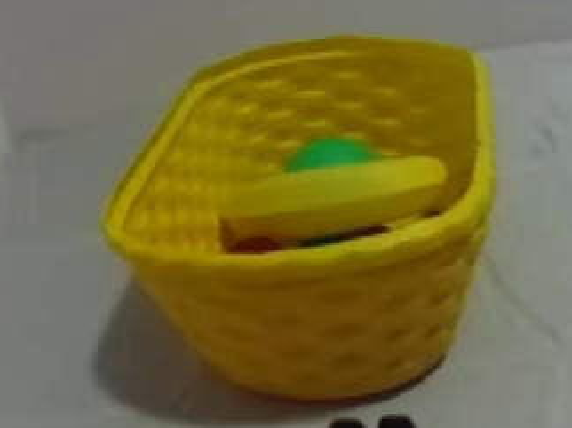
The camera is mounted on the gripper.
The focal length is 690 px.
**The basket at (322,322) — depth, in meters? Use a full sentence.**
The distance from the camera to the basket at (322,322) is 0.291 meters.

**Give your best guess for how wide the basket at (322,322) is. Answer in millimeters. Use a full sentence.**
The real width of the basket at (322,322) is roughly 173 millimeters.

